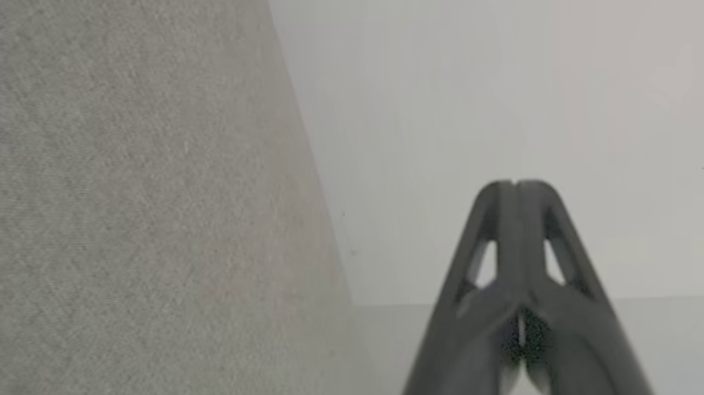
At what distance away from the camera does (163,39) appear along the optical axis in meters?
0.290

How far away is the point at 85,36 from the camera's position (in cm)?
24.2

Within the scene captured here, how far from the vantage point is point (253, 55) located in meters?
0.386

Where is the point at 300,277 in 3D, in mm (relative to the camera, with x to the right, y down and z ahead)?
(-32, 51, 466)

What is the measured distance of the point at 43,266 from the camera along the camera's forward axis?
22.9cm

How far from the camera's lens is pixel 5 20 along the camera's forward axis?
0.684 ft

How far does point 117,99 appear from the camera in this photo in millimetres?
260

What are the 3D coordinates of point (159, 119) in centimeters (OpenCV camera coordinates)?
(-7.5, -3.3, 28.7)

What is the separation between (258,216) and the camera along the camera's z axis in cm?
39.2

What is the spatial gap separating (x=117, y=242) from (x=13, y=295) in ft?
0.159

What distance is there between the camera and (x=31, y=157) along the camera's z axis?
0.221 m

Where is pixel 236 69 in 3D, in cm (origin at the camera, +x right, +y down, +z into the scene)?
(-6.0, -6.8, 36.3)

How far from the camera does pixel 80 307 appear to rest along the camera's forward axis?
245 millimetres
